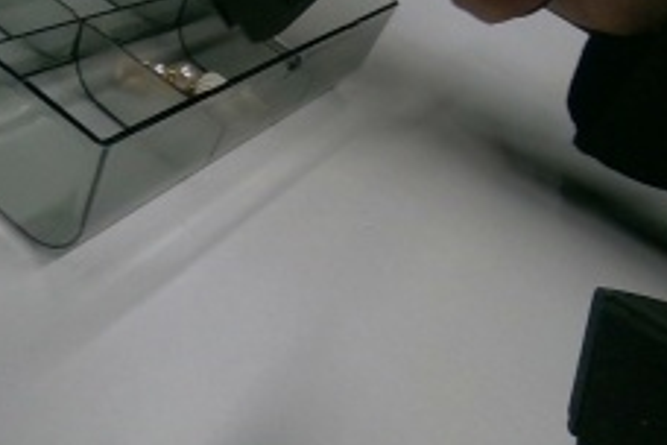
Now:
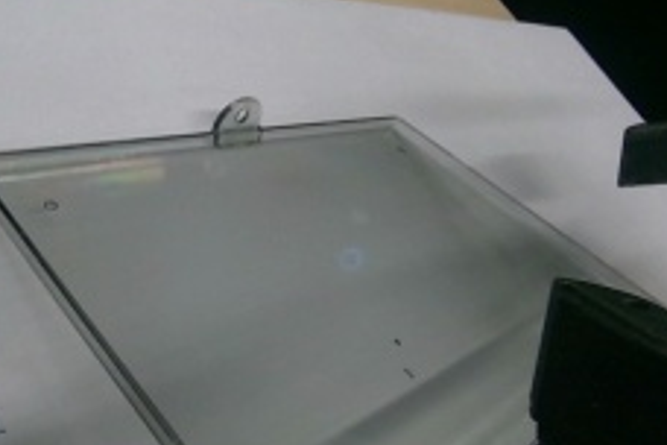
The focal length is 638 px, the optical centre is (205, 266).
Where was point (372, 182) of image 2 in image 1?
out of view
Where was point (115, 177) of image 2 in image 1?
out of view
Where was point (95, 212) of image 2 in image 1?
out of view
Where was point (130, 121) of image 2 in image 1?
out of view
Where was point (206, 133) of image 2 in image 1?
out of view
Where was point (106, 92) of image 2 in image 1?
out of view
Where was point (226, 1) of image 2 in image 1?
out of view
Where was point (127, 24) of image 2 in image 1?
out of view
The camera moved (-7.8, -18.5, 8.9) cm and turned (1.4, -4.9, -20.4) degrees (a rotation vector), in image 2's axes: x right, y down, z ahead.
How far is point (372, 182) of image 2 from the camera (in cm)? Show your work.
In image 1: out of view, so can't triangulate
Depth ≈ 23.7 cm
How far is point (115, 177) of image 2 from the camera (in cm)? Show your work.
In image 1: out of view, so can't triangulate
Depth ≈ 17.5 cm
